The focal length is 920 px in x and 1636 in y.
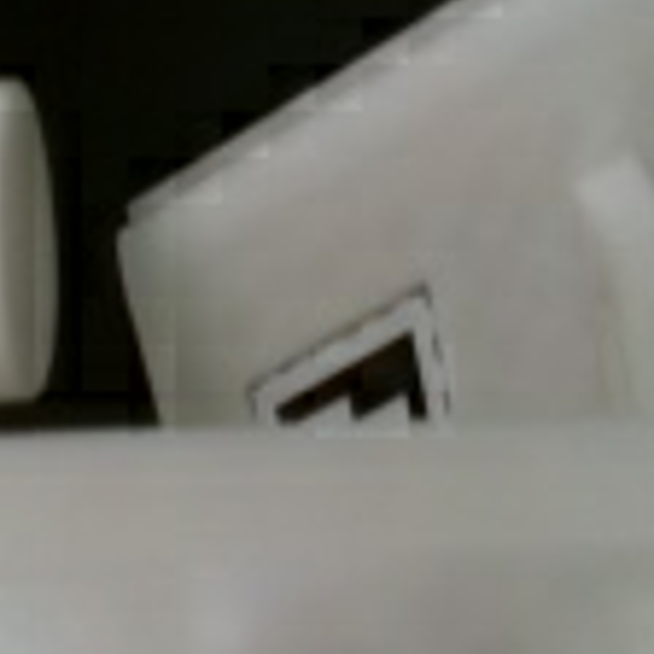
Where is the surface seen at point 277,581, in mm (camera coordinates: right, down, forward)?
(-4, 10, 67)

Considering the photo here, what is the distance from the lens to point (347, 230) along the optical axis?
0.401 feet

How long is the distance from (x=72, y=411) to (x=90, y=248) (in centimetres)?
1.5

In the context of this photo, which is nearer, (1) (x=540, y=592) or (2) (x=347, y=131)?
(1) (x=540, y=592)

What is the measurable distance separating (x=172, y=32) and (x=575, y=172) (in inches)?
2.18

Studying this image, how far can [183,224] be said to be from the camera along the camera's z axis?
0.12m

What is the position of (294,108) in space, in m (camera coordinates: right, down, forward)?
(-0.004, -0.017, 0.126)

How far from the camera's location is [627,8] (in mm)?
116

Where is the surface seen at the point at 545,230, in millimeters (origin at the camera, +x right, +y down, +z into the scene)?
(29, -7, 122)

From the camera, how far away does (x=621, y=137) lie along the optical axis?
0.391 feet

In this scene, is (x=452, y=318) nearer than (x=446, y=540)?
No

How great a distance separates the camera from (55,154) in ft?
0.43

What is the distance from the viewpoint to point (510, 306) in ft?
0.41

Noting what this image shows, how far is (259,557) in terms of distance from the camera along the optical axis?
0.07 meters

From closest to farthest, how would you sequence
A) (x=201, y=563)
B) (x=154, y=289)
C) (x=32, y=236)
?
(x=201, y=563), (x=32, y=236), (x=154, y=289)

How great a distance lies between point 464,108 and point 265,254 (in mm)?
28

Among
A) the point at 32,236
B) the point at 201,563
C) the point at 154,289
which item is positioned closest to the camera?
the point at 201,563

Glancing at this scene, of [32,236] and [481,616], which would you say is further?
[32,236]

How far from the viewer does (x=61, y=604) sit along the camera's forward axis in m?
0.07

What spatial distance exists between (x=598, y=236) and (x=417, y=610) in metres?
0.06

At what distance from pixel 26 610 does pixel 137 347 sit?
7.1 cm

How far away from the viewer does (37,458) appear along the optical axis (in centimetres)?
7.3

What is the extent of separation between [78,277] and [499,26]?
63mm
